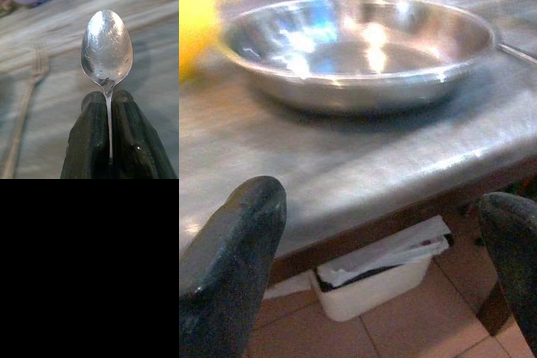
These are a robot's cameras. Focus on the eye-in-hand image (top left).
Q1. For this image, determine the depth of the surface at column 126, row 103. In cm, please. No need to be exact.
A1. Approximately 8 centimetres

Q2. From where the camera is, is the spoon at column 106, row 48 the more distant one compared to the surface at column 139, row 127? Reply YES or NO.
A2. YES

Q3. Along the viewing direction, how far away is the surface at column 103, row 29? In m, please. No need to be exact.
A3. Approximately 0.12 metres

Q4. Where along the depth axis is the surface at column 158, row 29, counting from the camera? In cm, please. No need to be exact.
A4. Approximately 14 centimetres

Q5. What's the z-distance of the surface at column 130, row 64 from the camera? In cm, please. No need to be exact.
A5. Approximately 12 centimetres

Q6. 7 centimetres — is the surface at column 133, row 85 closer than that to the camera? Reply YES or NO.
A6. NO

